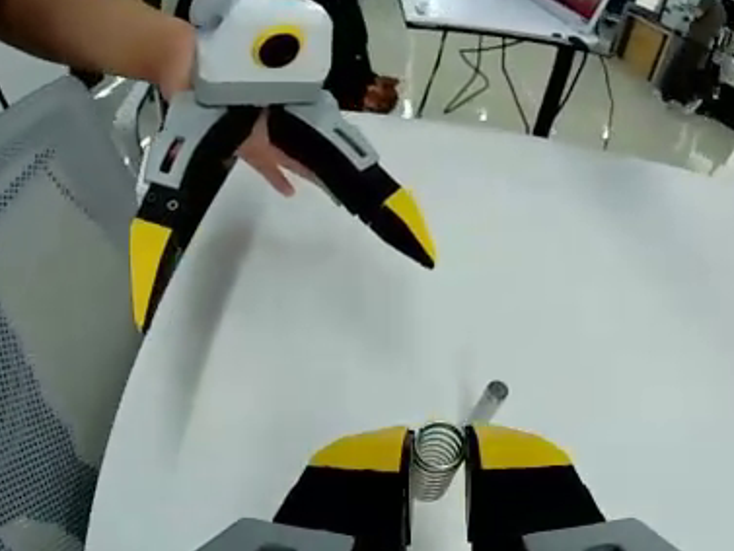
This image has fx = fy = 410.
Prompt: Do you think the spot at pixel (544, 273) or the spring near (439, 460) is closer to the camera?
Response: spring near (439, 460)

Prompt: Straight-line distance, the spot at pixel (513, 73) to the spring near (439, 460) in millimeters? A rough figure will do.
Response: 3219

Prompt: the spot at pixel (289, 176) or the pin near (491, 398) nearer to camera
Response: pin near (491, 398)

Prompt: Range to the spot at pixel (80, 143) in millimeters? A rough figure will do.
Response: 231

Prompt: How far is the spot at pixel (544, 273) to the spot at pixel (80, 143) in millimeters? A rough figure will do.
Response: 383

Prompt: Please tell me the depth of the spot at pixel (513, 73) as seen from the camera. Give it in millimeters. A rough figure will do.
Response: 2707

